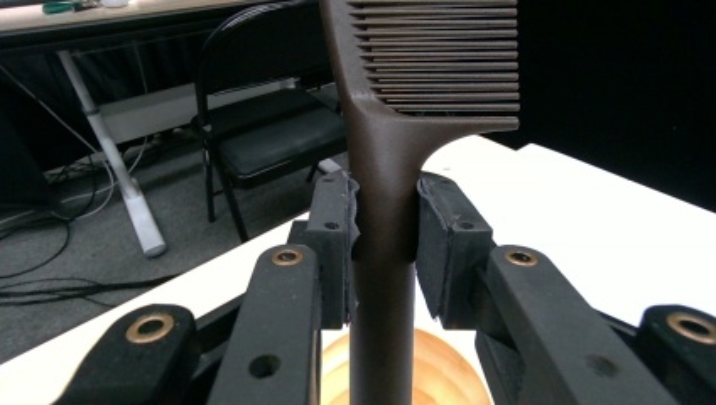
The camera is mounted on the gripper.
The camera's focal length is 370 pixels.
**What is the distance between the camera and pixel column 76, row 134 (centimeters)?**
142.2 cm.

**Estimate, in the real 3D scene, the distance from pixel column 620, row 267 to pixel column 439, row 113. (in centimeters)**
32.4 cm.

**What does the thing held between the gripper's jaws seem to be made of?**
It seems to be made of dark brown plastic.

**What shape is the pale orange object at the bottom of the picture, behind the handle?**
It looks round, with ring-like curves.

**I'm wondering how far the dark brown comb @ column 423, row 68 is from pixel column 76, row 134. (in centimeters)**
174.8 cm.

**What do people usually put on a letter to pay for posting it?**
A postage stamp

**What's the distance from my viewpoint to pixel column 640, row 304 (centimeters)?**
29.6 cm.

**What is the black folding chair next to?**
It is next to a desk with a pale metal leg.

